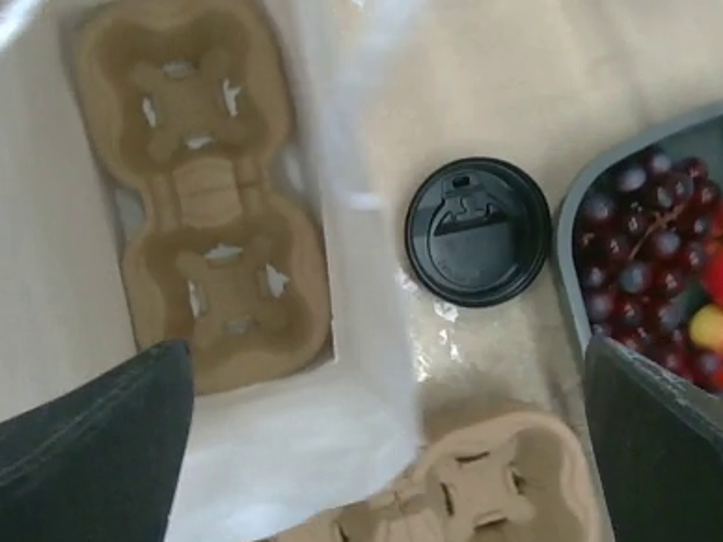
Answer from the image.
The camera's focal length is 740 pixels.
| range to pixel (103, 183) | 16.3 inches |
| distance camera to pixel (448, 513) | 17.2 inches |
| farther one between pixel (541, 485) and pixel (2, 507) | pixel (541, 485) |
